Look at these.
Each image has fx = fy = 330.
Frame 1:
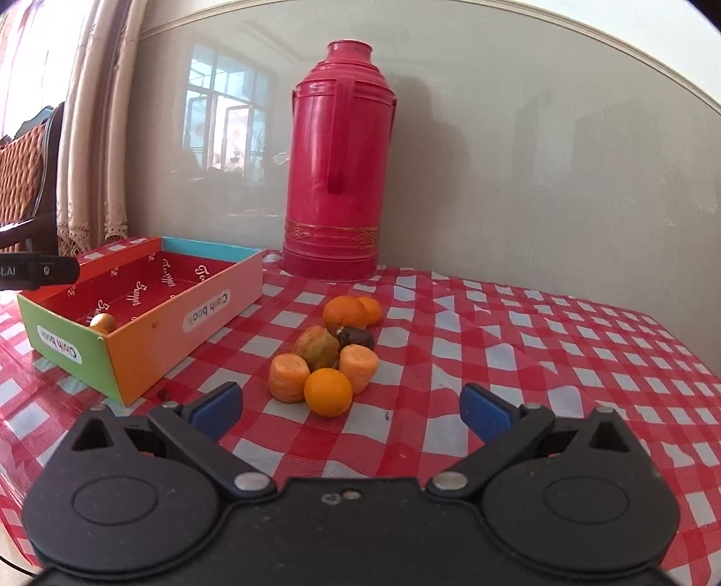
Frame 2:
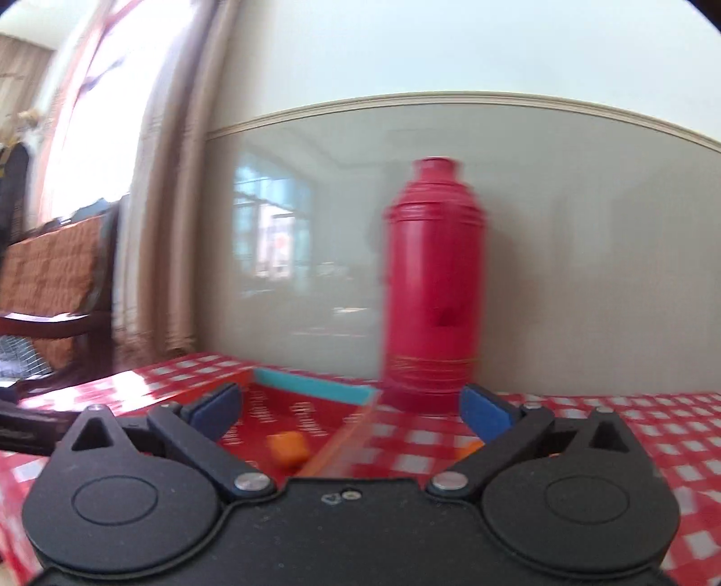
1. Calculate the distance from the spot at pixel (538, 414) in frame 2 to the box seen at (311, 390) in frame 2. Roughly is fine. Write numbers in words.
thirty-three centimetres
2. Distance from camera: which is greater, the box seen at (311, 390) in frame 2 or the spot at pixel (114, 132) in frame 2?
the spot at pixel (114, 132) in frame 2
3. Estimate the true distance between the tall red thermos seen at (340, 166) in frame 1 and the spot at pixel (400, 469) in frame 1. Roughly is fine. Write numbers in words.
thirty-five centimetres
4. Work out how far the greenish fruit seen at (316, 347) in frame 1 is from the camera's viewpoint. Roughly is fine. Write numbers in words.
twenty-five centimetres
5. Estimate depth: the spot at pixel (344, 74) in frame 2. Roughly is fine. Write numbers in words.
sixty-three centimetres
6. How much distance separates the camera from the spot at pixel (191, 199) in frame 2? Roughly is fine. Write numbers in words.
sixty-eight centimetres
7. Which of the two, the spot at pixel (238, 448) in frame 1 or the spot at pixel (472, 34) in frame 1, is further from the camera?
the spot at pixel (472, 34) in frame 1
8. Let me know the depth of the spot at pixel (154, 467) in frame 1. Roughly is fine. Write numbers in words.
five centimetres
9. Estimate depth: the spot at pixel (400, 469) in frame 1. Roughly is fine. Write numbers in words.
eighteen centimetres
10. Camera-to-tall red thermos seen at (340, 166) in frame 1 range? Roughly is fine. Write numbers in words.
forty centimetres
